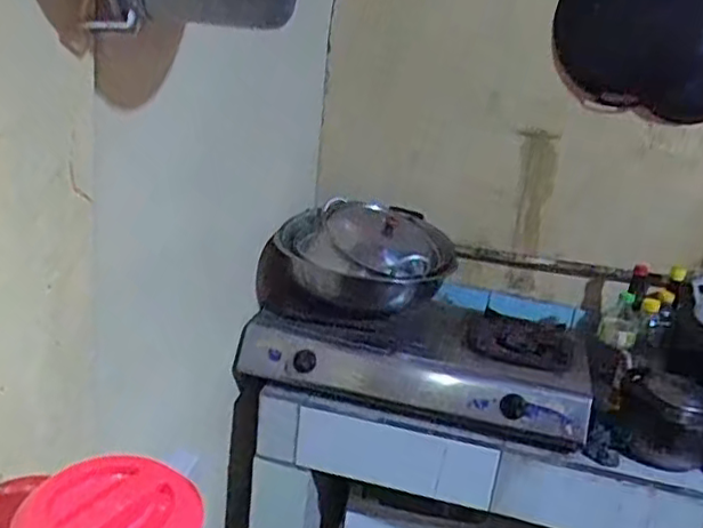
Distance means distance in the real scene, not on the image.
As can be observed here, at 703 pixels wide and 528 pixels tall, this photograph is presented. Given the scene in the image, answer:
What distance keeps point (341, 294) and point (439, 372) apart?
0.854 ft

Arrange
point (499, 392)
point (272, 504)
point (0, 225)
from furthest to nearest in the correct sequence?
1. point (272, 504)
2. point (499, 392)
3. point (0, 225)

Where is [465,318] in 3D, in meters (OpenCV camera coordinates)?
(0.261, 0.125, 1.597)

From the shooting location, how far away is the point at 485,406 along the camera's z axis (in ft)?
4.477

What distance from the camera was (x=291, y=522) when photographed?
151.4 centimetres

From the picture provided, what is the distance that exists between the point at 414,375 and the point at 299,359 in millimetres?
243

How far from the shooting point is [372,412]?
1.408 metres

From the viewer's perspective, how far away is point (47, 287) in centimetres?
83.6

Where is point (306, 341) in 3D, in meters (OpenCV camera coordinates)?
(-0.094, 0.161, 1.448)

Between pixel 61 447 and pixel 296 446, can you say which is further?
pixel 296 446

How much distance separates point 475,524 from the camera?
5.133 feet

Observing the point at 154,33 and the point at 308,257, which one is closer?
the point at 154,33

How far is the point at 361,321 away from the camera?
147.1 cm

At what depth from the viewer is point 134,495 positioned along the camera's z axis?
0.521 m

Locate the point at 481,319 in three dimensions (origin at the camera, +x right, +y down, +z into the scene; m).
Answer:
(0.297, 0.127, 1.590)

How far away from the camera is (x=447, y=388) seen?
1.426 meters

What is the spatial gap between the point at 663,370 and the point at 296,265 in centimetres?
80.2

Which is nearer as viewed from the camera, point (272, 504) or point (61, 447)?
point (61, 447)

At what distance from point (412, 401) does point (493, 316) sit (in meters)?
0.364

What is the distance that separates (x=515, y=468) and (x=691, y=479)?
33.2cm

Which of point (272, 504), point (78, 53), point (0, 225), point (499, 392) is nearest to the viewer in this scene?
point (0, 225)

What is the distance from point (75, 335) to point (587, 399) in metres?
0.967

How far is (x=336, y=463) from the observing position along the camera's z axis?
144.0cm
